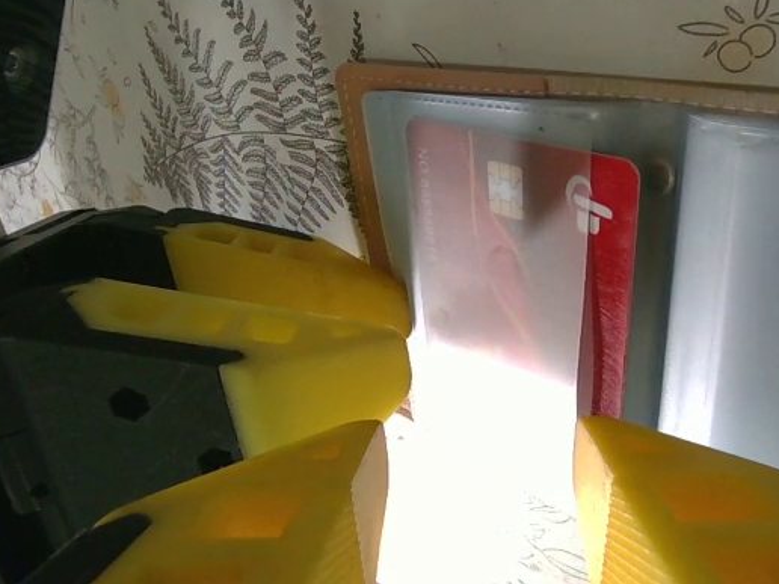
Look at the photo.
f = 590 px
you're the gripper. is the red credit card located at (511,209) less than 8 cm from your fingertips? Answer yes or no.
Yes.
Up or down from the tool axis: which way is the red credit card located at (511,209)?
Up.
